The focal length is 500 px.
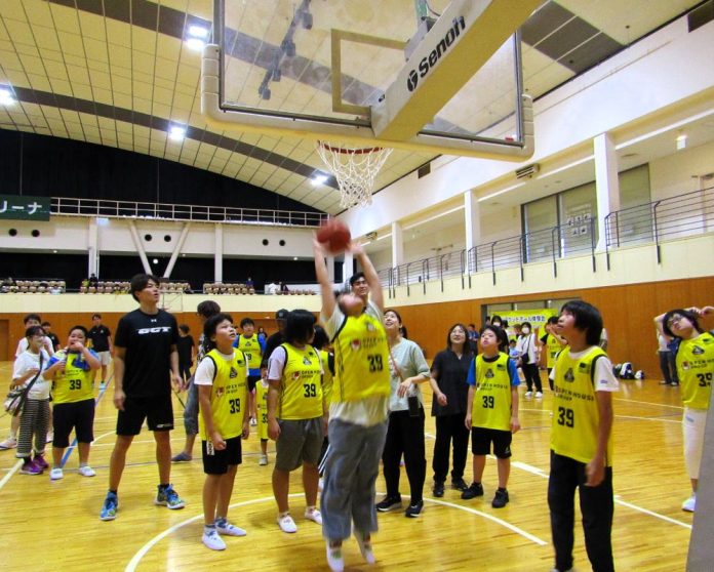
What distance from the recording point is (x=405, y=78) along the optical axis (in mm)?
4156

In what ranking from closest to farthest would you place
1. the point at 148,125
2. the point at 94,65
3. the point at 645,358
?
the point at 645,358 → the point at 94,65 → the point at 148,125

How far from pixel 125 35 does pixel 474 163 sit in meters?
12.0

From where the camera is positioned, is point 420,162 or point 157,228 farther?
point 157,228

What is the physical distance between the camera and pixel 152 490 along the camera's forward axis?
4551mm

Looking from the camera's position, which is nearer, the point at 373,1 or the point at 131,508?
the point at 131,508

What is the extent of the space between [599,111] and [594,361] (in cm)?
1276

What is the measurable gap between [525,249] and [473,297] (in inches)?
111

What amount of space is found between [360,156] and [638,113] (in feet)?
24.8

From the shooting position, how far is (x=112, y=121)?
22656mm

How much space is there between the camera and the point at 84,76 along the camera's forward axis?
18.4 metres

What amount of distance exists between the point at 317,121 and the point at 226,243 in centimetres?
2334

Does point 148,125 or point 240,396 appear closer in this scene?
point 240,396

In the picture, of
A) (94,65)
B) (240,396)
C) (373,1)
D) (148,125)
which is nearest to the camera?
(240,396)

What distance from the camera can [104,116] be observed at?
2212cm

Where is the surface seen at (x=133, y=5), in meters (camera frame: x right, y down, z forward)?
(-6.26, -7.87, 13.90)

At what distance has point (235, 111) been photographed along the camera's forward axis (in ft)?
14.9

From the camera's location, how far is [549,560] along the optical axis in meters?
3.05

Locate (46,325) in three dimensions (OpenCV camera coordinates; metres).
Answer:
(-5.31, 0.68, 8.47)

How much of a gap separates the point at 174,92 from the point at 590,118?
14.2 metres

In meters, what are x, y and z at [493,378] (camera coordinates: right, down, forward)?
(1.15, 0.78, 4.15)

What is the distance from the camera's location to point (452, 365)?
180 inches

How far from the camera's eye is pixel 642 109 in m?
12.1
